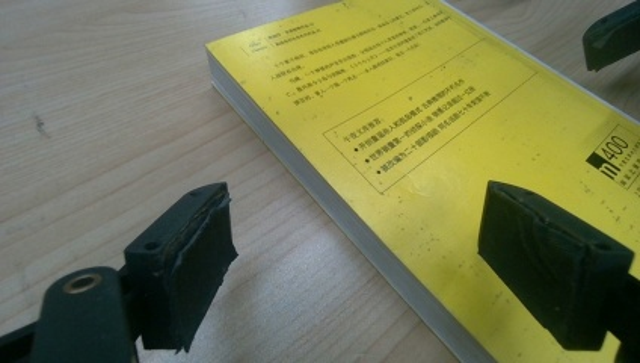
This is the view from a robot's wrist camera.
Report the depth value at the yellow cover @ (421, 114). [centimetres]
Approx. 14.4 centimetres
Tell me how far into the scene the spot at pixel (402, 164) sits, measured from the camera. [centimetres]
Approx. 12.9 centimetres
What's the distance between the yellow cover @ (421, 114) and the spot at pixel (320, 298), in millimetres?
Approx. 89 millimetres
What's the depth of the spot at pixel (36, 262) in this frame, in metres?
Approx. 0.117 metres
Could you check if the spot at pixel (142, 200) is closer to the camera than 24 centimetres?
Yes
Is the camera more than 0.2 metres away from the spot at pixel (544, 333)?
No
